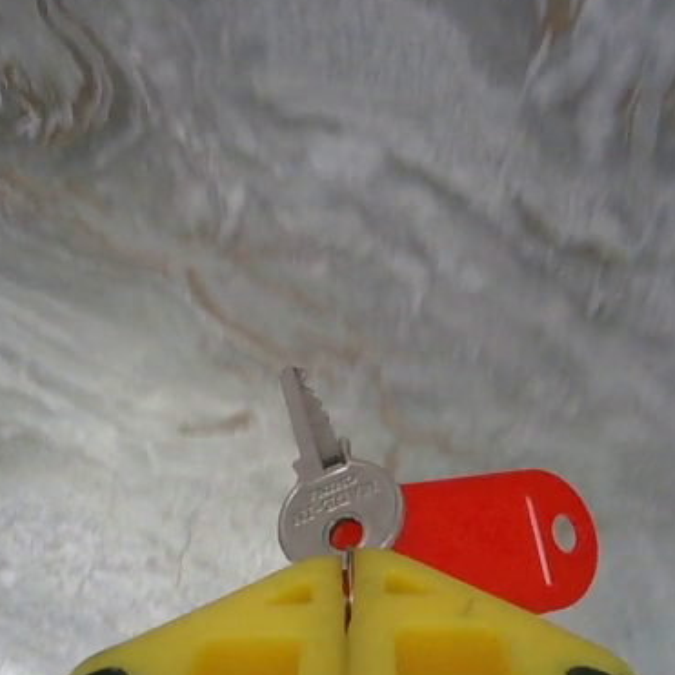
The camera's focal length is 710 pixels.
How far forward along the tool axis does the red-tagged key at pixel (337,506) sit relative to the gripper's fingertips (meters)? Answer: 0.008 m
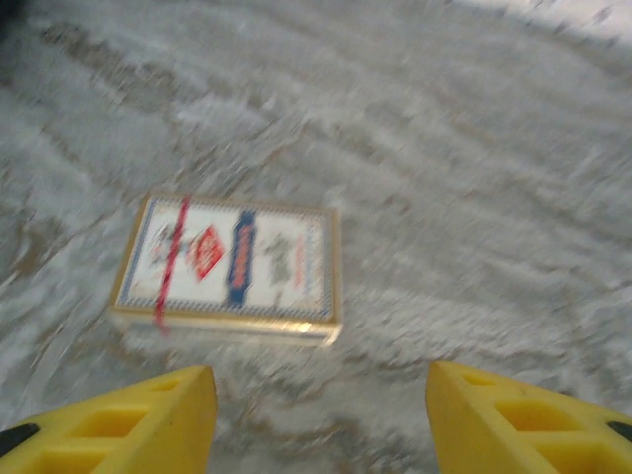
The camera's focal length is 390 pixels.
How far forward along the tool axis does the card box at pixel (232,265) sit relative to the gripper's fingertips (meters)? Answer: 0.070 m
